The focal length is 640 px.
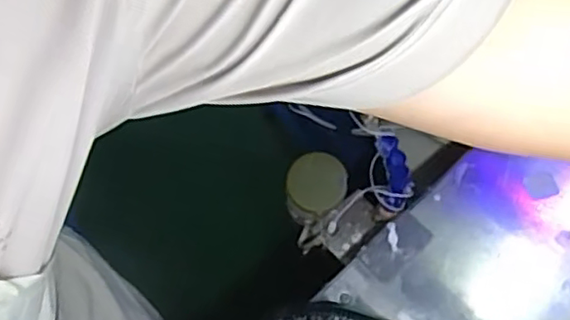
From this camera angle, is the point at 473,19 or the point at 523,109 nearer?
the point at 473,19

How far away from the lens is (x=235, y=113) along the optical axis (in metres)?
1.703

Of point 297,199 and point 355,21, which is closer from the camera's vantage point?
point 355,21

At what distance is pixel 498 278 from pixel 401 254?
116 mm

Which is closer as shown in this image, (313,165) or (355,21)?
(355,21)

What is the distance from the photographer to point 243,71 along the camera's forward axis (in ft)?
0.801

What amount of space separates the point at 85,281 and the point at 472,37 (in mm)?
453

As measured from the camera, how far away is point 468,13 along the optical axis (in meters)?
0.227

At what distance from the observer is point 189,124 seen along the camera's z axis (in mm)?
1752

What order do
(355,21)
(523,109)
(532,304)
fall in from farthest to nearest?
(532,304) > (523,109) > (355,21)

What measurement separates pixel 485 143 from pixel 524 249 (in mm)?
550

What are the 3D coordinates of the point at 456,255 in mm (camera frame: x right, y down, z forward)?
(203, 114, 766)

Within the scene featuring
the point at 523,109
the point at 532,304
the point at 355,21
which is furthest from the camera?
the point at 532,304

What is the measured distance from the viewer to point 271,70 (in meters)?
0.241

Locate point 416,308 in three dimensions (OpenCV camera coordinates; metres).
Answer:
(0.150, 0.171, 0.735)

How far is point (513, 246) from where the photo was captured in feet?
2.537

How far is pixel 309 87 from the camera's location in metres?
0.246

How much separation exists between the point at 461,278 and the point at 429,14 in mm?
582

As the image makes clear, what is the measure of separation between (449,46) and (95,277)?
1.492ft

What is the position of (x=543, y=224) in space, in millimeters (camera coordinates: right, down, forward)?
(314, 79, 791)

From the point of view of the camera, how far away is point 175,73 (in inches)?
9.79

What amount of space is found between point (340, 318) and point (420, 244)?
0.140 m

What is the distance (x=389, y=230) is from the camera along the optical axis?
77.2 cm
